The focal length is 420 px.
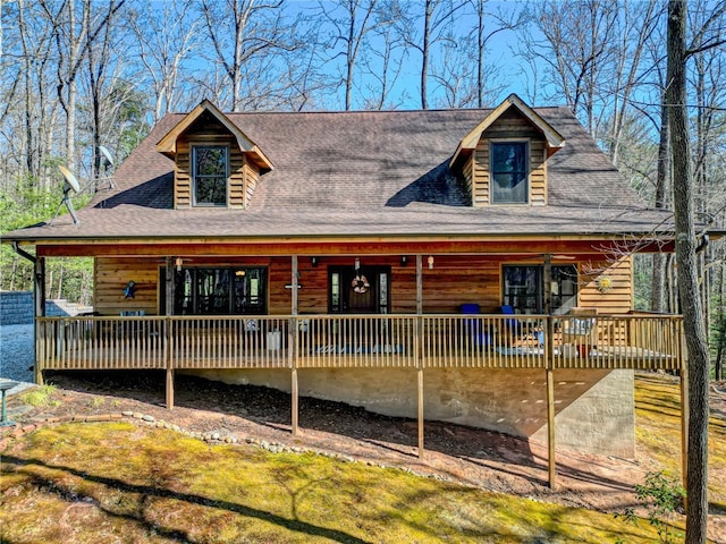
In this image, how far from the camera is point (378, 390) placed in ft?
34.6

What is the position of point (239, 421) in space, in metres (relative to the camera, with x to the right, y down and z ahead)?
(-2.64, 3.20, 9.12)

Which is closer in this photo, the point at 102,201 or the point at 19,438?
the point at 19,438

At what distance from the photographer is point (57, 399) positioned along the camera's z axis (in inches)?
341

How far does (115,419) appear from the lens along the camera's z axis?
812cm

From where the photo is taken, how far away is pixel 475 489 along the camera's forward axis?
26.1 ft

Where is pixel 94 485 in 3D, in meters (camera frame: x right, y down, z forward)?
(-3.81, 3.03, 6.02)

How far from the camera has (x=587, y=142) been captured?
13.1 meters

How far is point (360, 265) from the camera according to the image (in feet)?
37.2

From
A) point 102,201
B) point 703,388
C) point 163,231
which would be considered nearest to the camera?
point 703,388

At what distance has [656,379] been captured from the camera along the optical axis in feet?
55.9

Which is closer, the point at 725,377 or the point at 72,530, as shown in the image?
the point at 72,530

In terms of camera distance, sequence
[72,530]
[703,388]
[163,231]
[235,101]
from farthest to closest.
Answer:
[235,101] → [163,231] → [703,388] → [72,530]

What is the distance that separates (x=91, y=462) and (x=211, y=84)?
80.0ft

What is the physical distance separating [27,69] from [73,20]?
154 inches

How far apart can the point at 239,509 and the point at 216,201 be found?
25.5ft

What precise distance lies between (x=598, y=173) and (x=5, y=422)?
1470 cm

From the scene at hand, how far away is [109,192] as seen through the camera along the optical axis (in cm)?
1186

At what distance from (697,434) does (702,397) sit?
613mm

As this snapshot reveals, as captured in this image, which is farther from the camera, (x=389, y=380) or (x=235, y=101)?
(x=235, y=101)

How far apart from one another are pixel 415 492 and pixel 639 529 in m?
4.06

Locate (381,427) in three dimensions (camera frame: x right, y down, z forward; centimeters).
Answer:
(44, 366, 996)

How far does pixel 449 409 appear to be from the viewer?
34.5 feet
